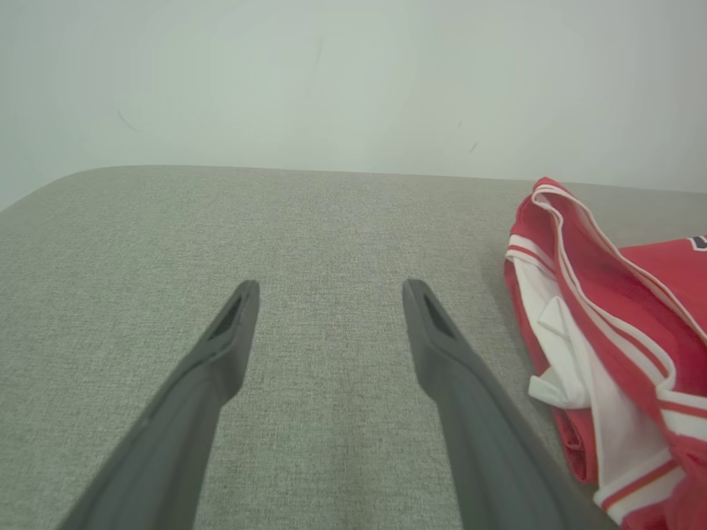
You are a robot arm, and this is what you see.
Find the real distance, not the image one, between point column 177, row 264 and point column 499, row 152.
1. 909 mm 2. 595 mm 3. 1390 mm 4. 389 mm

2

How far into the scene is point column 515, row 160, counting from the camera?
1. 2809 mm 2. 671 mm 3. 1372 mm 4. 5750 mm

2

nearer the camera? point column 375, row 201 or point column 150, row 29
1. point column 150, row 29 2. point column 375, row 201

2

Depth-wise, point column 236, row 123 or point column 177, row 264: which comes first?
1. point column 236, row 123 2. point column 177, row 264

2

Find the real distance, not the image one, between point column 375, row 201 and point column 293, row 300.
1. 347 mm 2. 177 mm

2

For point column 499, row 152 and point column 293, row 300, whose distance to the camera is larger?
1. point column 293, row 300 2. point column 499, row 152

2

